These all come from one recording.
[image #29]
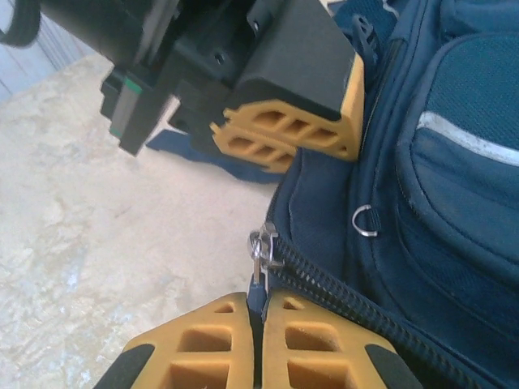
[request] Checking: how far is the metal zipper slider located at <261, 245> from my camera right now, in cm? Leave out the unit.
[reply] 9.8
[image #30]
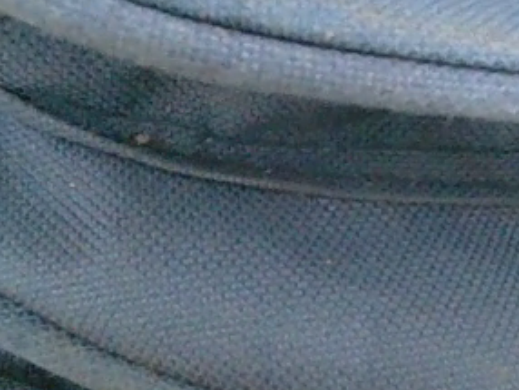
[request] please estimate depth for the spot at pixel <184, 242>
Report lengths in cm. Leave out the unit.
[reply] 7.6
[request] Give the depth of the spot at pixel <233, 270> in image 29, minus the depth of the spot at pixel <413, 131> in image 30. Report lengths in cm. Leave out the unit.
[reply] 11.5
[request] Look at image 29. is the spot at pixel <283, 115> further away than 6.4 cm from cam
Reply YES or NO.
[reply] YES
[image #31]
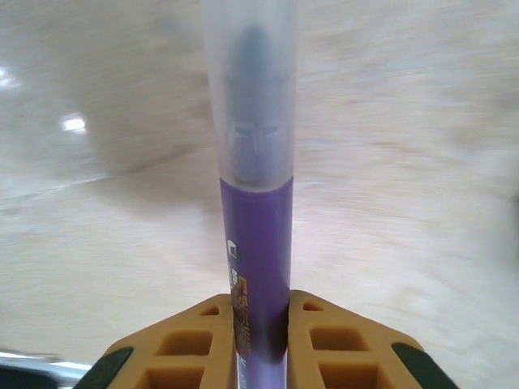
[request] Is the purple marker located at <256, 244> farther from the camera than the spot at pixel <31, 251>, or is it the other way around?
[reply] spot at pixel <31, 251>
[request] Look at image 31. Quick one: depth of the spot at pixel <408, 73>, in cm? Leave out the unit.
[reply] 10.7
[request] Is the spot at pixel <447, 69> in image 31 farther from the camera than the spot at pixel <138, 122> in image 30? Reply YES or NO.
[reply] YES
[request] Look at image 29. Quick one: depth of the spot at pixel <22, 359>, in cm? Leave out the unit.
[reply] 17.6
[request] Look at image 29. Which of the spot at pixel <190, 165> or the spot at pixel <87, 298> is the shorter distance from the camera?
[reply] spot at pixel <87, 298>
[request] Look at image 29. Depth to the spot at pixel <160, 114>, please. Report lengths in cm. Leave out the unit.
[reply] 11.4
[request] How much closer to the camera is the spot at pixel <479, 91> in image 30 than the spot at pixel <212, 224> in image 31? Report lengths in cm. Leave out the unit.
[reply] 5.5
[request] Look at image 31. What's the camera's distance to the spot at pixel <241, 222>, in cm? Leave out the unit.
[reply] 6.2
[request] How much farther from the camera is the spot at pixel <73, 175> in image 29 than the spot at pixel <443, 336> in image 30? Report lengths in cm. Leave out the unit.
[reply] 20.2
